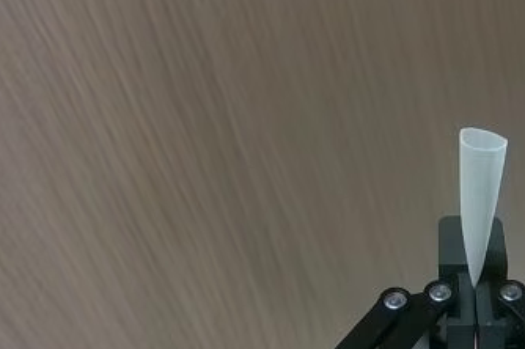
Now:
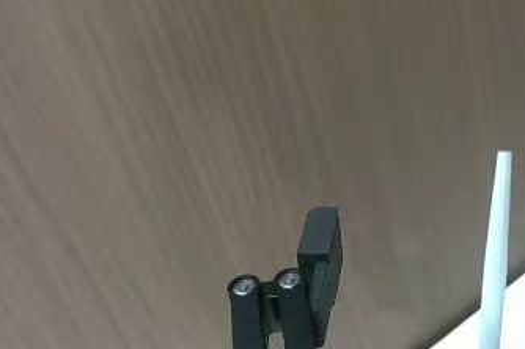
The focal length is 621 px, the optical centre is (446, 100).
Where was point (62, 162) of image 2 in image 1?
[50, 312]
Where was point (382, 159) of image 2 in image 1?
[357, 257]
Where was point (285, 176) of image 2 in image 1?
[264, 289]
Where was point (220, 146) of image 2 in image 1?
[201, 272]
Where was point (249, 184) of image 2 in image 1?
[230, 302]
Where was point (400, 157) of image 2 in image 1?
[373, 253]
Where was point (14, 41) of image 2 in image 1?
[0, 208]
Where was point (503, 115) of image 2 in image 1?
hidden
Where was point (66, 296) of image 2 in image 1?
out of view
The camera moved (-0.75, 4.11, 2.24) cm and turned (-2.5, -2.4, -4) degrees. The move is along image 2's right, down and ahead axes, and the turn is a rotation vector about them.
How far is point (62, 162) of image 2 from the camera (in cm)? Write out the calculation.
Match in image 1: (50, 312)
Lens distortion: too large to triangulate
Estimated depth ≈ 24.5 cm
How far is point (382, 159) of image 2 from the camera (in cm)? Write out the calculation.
Match in image 1: (357, 257)
Lens distortion: small
Without the rotation = (357, 257) rotated by (2.5, 2.4, 4) degrees = (375, 222)
Parallax in y = 222 - 159 = 63 px
Pixels from centre = 222 - 100 = 122 px
Depth = (focal length · move down - pixels from centre · move ahead) / parallax = (621 · 4.11 - 122 · 2.24) / 63 = (2552.31 - 273.28) / 63 = 2279.03 / 63 = 36.2 cm
